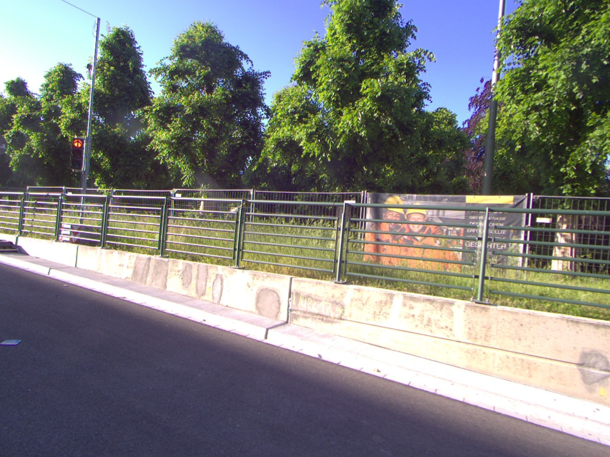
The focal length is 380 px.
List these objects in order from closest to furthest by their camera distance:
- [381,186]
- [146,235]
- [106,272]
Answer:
[106,272], [146,235], [381,186]

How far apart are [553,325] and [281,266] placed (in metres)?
3.83

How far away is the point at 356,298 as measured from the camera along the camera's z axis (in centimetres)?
553

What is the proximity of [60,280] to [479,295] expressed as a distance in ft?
27.0

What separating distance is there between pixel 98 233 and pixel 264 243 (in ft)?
18.5

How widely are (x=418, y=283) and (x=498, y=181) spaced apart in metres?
13.4

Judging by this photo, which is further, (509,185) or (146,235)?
(509,185)

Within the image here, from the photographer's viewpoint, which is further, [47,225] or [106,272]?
[47,225]

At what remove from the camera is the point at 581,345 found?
431cm

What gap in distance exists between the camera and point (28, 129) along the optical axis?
22.4 metres

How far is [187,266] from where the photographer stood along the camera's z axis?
7133 millimetres

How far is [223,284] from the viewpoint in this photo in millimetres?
6723

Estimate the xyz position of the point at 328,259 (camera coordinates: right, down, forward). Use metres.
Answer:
(0.43, 0.56, 7.11)

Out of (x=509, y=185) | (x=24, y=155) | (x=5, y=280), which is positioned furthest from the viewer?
(x=24, y=155)

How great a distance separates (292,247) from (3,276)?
614 cm

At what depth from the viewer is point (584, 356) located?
14.0 feet

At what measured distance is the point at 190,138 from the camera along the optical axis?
1481 centimetres

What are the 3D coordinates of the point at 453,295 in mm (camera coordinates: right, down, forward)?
(2189, 964, 5610)

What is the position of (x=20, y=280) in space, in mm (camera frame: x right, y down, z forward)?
(-5683, 1008, 7326)

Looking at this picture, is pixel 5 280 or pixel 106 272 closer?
pixel 5 280

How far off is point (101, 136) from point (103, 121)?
2336 mm

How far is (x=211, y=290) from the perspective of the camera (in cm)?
683

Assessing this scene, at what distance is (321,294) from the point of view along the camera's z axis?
19.0ft
